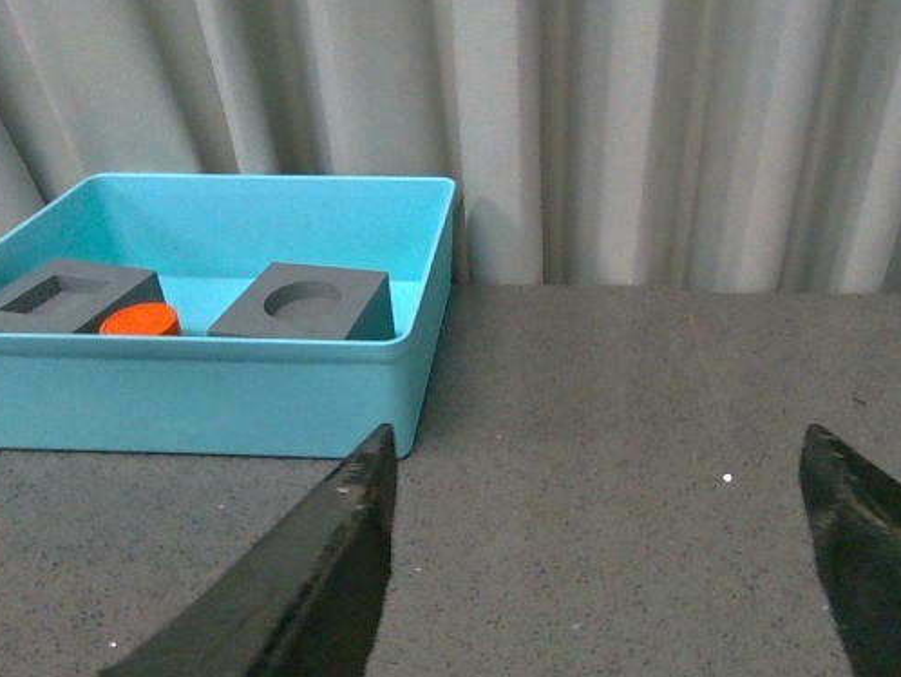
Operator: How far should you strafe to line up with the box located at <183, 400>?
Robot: 21.9 cm left
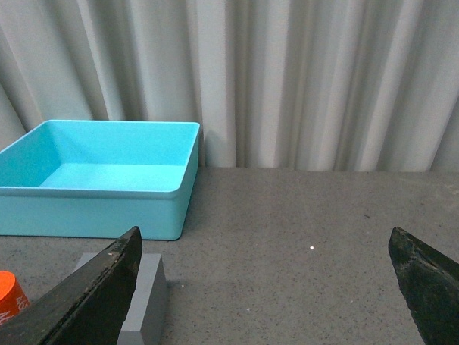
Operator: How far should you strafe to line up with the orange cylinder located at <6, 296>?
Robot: 23.0 cm left
